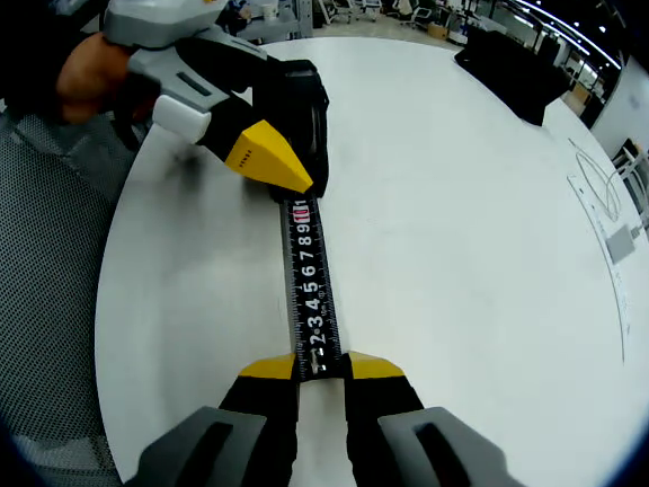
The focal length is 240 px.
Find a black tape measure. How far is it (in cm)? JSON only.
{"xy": [313, 322], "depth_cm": 12.1}
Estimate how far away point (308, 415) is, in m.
0.109
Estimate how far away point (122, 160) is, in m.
0.217
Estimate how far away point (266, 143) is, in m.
0.115
